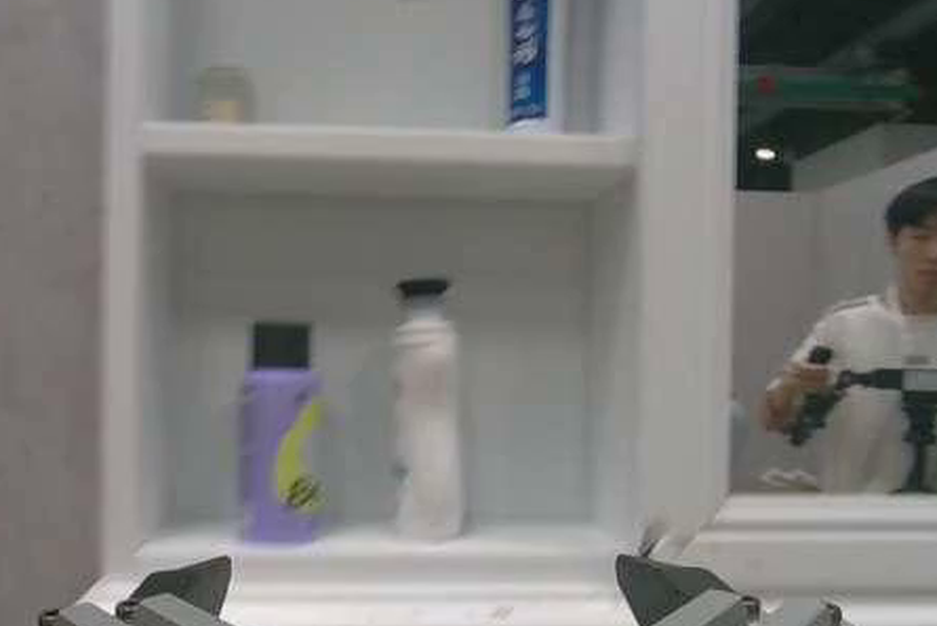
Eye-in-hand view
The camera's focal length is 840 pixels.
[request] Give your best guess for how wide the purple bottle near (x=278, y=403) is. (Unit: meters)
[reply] 0.042 meters
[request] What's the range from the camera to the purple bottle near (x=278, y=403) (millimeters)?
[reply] 459 millimeters
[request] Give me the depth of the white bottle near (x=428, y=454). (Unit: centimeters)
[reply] 47.4 centimeters
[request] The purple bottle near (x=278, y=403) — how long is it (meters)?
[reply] 0.120 meters
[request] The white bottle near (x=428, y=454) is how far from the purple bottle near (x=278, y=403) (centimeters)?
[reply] 8.9 centimeters
